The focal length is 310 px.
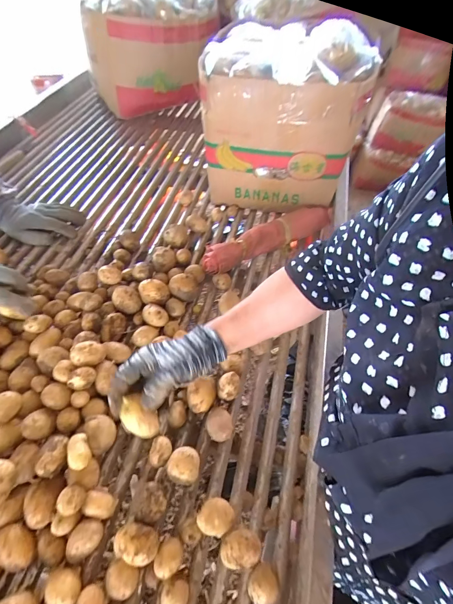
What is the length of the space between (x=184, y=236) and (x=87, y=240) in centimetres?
23.4

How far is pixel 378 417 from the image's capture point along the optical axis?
0.21 m

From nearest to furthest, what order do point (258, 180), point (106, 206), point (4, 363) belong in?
point (4, 363) → point (258, 180) → point (106, 206)

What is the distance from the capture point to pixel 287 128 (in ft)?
1.88

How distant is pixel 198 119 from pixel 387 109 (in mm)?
1495

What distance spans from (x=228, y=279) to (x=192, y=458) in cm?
31.4

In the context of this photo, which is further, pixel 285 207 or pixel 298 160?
pixel 285 207

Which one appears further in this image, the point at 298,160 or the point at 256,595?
the point at 298,160

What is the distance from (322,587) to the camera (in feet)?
1.04

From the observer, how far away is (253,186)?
685 millimetres

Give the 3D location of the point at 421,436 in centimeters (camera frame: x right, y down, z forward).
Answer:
(11.1, 7.7, 17.6)

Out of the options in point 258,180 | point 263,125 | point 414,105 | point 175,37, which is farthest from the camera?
point 414,105

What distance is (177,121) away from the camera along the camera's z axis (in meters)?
1.05

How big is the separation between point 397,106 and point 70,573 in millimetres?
2471

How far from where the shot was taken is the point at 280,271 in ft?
1.39

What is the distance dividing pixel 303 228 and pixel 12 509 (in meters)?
0.65

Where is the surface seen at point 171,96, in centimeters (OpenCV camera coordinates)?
(-17.3, -65.3, 98.6)

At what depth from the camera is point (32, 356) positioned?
0.50 metres

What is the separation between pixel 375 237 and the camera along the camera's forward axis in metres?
0.29

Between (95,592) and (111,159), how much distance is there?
919 millimetres

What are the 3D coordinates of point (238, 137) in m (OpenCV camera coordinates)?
(0.024, -0.324, 0.610)

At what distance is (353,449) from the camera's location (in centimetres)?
22.1

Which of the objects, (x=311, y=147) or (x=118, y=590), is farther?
(x=311, y=147)
